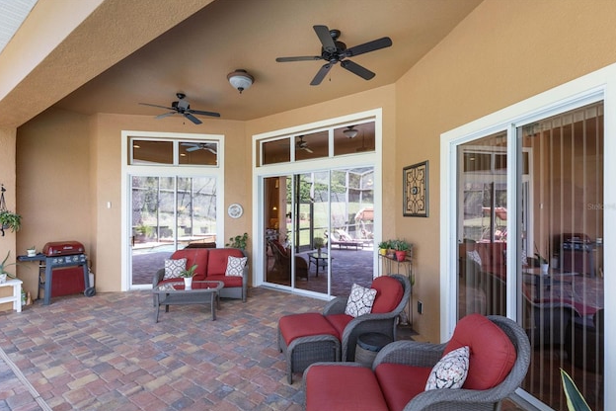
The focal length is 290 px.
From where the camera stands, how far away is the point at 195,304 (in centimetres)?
497

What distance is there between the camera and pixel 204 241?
636 centimetres

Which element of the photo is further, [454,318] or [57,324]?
[57,324]

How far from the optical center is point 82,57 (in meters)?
2.81

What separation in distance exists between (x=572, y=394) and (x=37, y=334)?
5452 millimetres

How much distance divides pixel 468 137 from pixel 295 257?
3888 millimetres

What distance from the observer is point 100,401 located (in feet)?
8.14

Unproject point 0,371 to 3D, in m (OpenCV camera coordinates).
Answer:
(-3.12, 1.69, 2.93)

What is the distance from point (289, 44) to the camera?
3.41m

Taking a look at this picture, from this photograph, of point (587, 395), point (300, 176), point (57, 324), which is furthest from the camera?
point (300, 176)

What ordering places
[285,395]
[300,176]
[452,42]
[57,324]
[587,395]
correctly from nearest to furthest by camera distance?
[587,395], [285,395], [452,42], [57,324], [300,176]

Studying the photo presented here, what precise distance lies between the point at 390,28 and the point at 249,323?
4.13m

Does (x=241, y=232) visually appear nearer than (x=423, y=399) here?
No

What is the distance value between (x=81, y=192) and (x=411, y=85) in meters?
6.50

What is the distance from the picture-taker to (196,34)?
3.18m

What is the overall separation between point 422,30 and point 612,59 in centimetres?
184

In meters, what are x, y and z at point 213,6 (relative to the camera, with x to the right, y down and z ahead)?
(-0.89, -1.87, 2.73)

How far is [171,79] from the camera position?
432cm

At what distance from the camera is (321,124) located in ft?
17.7

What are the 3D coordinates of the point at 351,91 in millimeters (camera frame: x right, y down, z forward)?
(725, -1882, 4806)

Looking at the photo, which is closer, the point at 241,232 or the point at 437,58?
the point at 437,58

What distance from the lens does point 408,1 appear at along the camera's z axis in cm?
268

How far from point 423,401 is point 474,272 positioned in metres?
1.91
